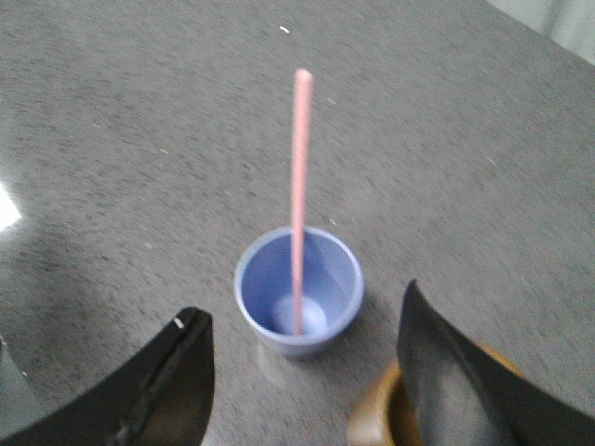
How much is the distance from the spot at (62, 270) to the spot at (509, 339), in centimeters? -> 38.0 centimeters
How much is the distance from the spot at (92, 85) to the spot at (247, 404), in centimeters? -> 37.1 centimeters
How much is the distance from the spot at (158, 301) to the spot at (354, 90), in centimeters? -> 30.3 centimeters
Judge whether the spot at (106, 403) lies more than 20 centimeters away from the camera. Return a boolean. -> false
Which is closer to the camera if you compare the spot at (158, 301) and the spot at (92, 85)? -> the spot at (158, 301)
